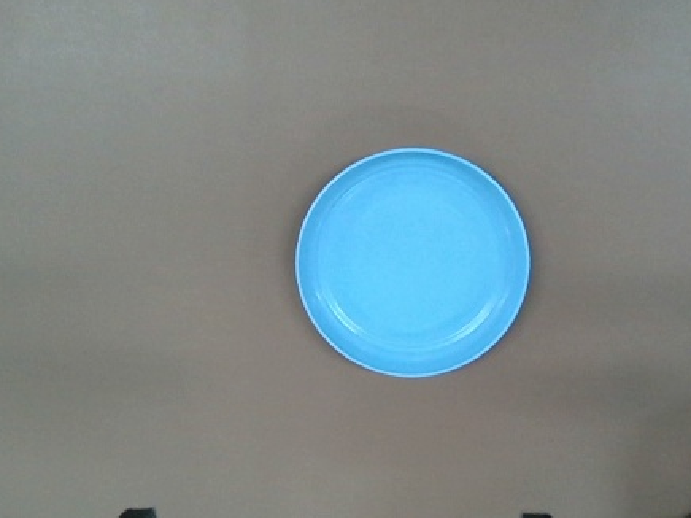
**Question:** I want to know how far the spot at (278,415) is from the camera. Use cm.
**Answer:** approx. 58.0 cm

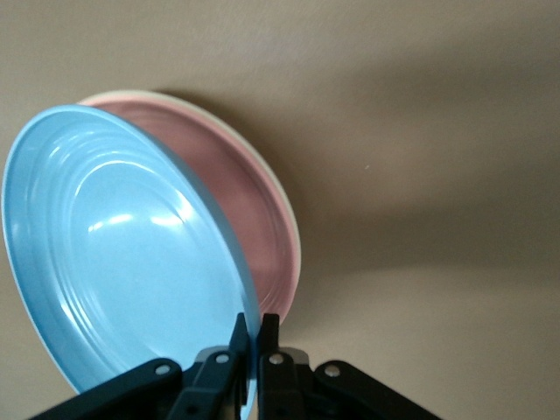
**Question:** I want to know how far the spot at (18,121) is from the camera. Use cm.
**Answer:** approx. 24.1 cm

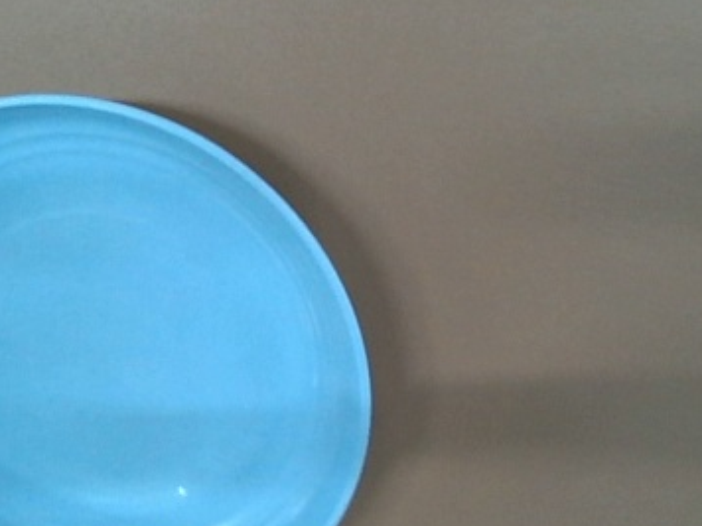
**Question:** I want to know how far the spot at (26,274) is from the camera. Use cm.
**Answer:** approx. 26.1 cm

